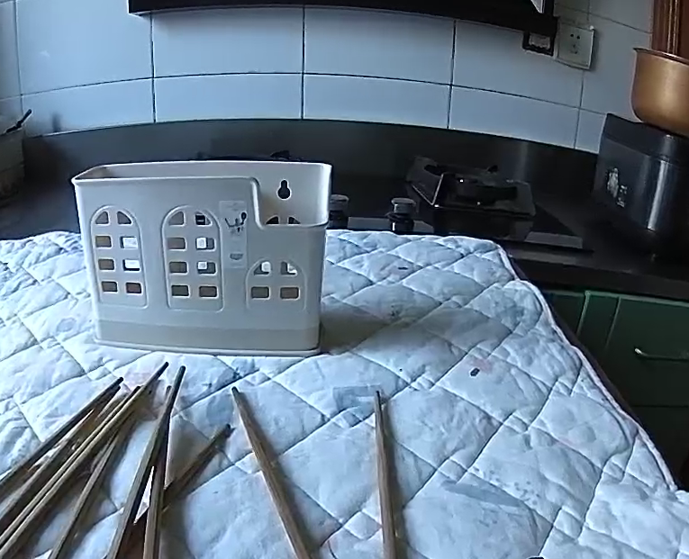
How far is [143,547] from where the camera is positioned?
23.6 cm

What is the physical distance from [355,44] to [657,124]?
2.117 ft

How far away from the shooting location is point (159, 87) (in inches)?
45.76

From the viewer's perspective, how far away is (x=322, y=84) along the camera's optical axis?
1196mm

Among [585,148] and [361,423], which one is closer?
[361,423]

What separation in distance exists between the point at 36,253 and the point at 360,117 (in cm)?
79.7

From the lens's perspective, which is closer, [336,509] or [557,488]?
[336,509]

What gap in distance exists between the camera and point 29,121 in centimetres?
114.5

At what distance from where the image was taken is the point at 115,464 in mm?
303

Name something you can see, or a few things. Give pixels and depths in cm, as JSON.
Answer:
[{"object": "utensil holder", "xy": [203, 261], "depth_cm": 40.7}]

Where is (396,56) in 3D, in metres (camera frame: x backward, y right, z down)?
(-1.183, 0.126, -0.509)

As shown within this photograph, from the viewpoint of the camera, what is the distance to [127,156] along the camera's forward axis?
1.18 meters

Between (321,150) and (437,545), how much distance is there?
1.06 m

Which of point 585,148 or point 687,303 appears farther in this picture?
point 585,148

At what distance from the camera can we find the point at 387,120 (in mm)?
1238

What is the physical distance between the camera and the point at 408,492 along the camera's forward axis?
303 millimetres

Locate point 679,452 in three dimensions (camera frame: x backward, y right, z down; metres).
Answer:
(-0.967, 0.712, 0.310)

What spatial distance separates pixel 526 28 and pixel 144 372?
1.11m
